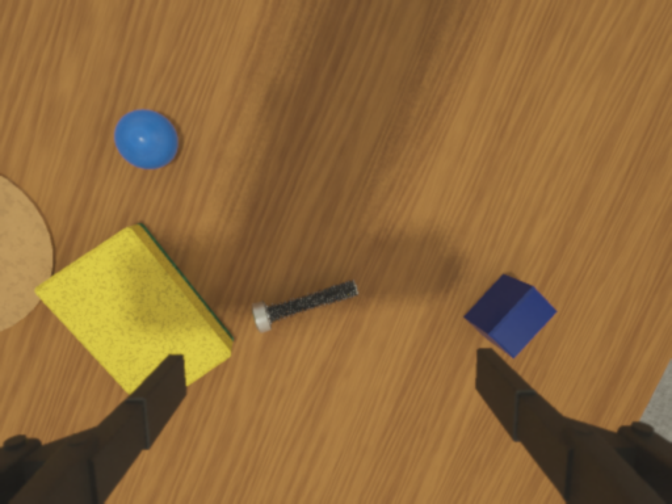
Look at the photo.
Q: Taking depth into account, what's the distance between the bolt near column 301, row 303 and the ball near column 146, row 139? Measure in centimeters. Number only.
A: 12.5
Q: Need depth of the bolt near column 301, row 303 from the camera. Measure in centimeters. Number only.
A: 25.2
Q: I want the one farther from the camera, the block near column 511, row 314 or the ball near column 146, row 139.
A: block
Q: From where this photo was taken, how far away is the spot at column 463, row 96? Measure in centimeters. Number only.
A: 25.9
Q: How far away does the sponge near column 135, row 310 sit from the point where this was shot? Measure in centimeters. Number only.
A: 22.2
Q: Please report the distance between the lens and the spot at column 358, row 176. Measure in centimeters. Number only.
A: 25.7
